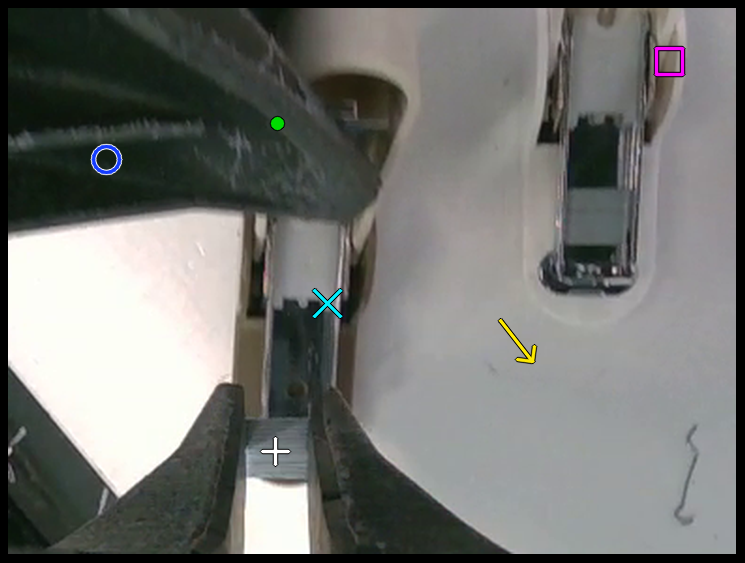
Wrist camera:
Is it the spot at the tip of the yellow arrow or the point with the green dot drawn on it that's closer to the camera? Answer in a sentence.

Measured from the camera, the closer of the spot at the tip of the yellow arrow and the point with the green dot drawn on it is the point with the green dot drawn on it.

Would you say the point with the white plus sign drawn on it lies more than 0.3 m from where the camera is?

No

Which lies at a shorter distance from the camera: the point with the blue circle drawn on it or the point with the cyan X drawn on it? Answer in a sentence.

When the point with the blue circle drawn on it and the point with the cyan X drawn on it are compared by distance to the camera, the closer is the point with the blue circle drawn on it.

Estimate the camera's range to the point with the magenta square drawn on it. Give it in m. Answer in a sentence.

From the lens, the point with the magenta square drawn on it is about 0.160 m away.

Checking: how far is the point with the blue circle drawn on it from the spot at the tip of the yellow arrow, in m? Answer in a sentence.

The distance separating the point with the blue circle drawn on it and the spot at the tip of the yellow arrow is roughly 0.108 m.

